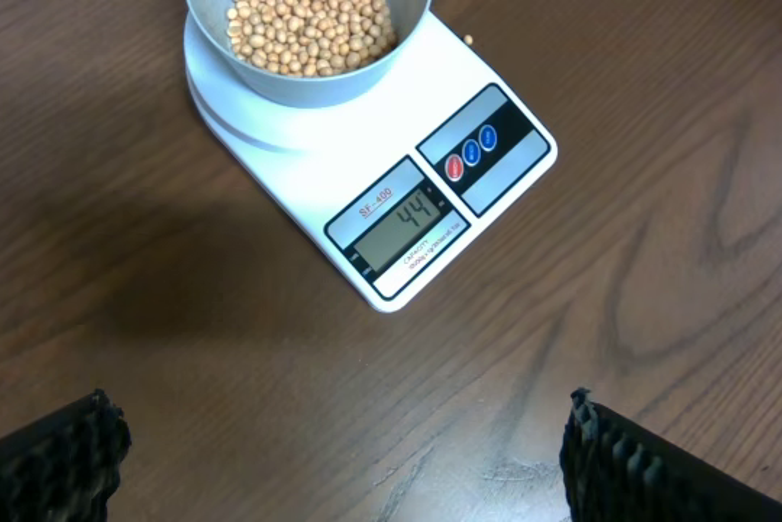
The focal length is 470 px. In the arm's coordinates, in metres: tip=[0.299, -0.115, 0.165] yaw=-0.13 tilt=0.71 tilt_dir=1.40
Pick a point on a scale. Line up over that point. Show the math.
Scale: pixel (394, 168)
Going straight down, the gripper lands at: (334, 400)
Offset right in the picture ≈ 0.032 m
Offset up in the picture ≈ 0.128 m
Picture right, in the arm's axes = (cos(yaw), sin(yaw)) = (cos(-0.13), sin(-0.13)) = (0.992, -0.130)
Picture up, in the arm's axes = (-sin(yaw), cos(yaw)) = (0.130, 0.992)
Move = offset right × picture right + offset up × picture up = 0.032 × (0.992, -0.130) + 0.128 × (0.130, 0.992) = (0.048, 0.123) m
Target = tip + move = (0.299, -0.115) + (0.048, 0.123) = (0.347, 0.008) m
Length of the move = √(0.048² + 0.123²) = 0.132 m
Lined up to begin with (within 0.02 m)? 0.132 ≥ 0.02, so no
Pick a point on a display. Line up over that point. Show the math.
Display: pixel (400, 226)
Going straight down, the gripper lands at: (334, 400)
Offset right in the picture ≈ 0.035 m
Offset up in the picture ≈ 0.094 m
Picture right, in the arm's axes = (cos(yaw), sin(yaw)) = (cos(-0.13), sin(-0.13)) = (0.992, -0.130)
Picture up, in the arm's axes = (-sin(yaw), cos(yaw)) = (0.130, 0.992)
Move = offset right × picture right + offset up × picture up = 0.035 × (0.992, -0.130) + 0.094 × (0.130, 0.992) = (0.047, 0.089) m
Target = tip + move = (0.299, -0.115) + (0.047, 0.089) = (0.346, -0.026) m
Length of the move = √(0.047² + 0.089²) = 0.101 m
Lined up to begin with (within 0.02 m)? 0.101 ≥ 0.02, so no
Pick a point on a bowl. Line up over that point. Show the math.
Bowl: pixel (307, 93)
Going straight down, the gripper lands at: (334, 400)
Offset right in the picture ≈ -0.016 m
Offset up in the picture ≈ 0.146 m
Picture right, in the arm's axes = (cos(yaw), sin(yaw)) = (cos(-0.13), sin(-0.13)) = (0.992, -0.130)
Picture up, in the arm's axes = (-sin(yaw), cos(yaw)) = (0.130, 0.992)
Move = offset right × picture right + offset up × picture up = -0.016 × (0.992, -0.130) + 0.146 × (0.130, 0.992) = (0.003, 0.147) m
Target = tip + move = (0.299, -0.115) + (0.003, 0.147) = (0.302, 0.032) m
Length of the move = √(0.003² + 0.147²) = 0.147 m
Lined up to begin with (within 0.02 m)? 0.147 ≥ 0.02, so no
